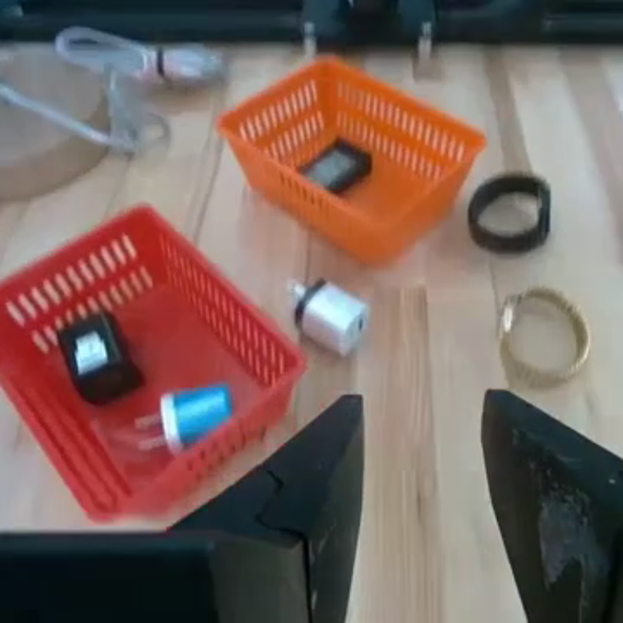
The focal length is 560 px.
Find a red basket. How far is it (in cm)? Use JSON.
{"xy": [134, 270], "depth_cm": 34.2}
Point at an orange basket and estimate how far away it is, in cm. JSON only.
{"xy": [329, 104], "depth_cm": 43.5}
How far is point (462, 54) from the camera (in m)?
0.524
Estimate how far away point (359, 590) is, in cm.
26.2
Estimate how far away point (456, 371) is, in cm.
33.0
